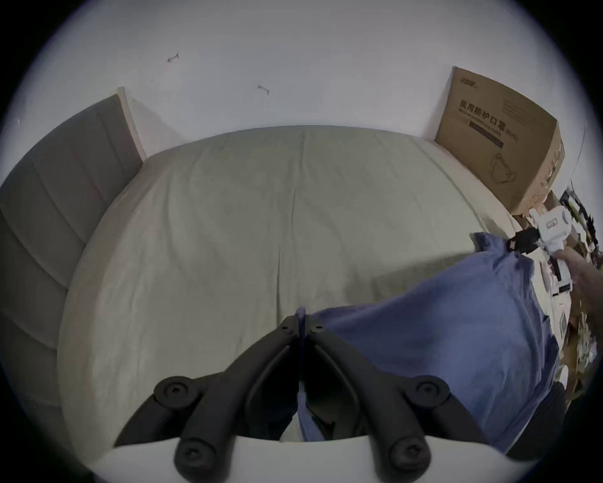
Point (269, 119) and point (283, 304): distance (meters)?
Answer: ~0.714 meters
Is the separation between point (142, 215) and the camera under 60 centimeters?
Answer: yes
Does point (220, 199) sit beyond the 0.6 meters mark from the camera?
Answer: no
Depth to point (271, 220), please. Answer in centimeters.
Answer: ~29.9 centimeters
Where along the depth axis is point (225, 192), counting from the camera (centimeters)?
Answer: ~35.0 centimeters
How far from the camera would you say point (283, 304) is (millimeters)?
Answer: ~211 millimeters
